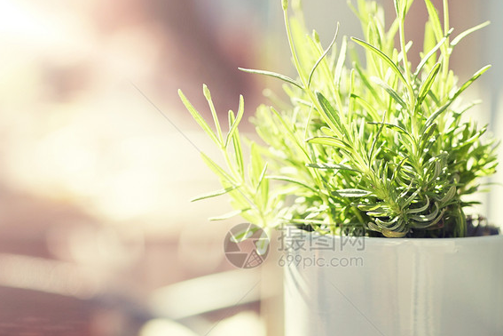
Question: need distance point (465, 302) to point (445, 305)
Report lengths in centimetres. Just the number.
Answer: 1.2

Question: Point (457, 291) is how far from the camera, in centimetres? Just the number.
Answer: 56.4

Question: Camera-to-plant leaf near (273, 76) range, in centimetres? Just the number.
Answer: 54.4

